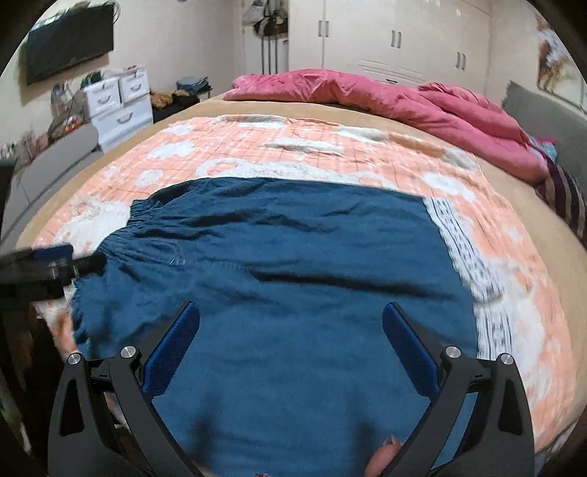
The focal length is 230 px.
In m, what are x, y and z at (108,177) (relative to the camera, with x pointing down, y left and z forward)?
(-0.154, 0.437, 0.388)

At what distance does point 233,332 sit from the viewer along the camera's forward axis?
6.96 inches

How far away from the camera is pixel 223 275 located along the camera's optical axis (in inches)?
8.13

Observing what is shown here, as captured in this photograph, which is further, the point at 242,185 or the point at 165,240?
the point at 242,185

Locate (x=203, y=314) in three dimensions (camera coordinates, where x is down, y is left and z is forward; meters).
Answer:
(0.066, 0.079, 0.185)

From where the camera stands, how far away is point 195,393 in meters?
0.136

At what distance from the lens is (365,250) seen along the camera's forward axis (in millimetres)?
247

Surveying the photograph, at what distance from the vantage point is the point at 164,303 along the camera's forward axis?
7.04 inches

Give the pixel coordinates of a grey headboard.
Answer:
[543,114]

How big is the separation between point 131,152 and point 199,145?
0.236 metres

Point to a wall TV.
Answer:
[70,44]

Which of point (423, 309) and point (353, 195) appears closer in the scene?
point (423, 309)

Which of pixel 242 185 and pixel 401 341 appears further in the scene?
pixel 242 185

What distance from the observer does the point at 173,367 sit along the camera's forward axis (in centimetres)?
7.6

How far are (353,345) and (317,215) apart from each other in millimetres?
174

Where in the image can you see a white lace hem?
[466,257]

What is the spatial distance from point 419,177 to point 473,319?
1.036 ft

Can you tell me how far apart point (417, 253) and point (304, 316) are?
163 mm

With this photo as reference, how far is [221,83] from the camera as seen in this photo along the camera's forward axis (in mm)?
2408

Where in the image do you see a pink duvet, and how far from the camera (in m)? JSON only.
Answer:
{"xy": [385, 99], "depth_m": 0.745}

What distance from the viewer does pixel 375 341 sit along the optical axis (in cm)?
16.9
